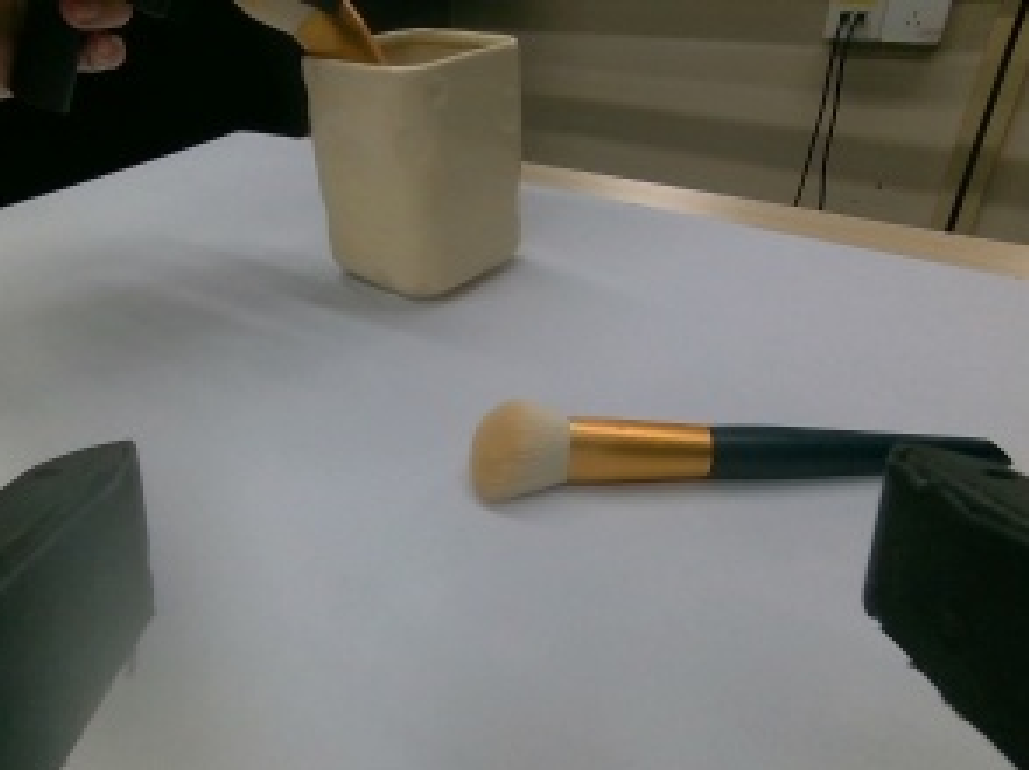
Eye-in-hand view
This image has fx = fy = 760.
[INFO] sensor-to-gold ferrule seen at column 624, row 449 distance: 24.7 cm
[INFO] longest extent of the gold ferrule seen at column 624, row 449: 4.5 cm
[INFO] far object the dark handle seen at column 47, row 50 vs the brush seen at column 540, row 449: the dark handle
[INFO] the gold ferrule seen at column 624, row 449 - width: 1.9 cm
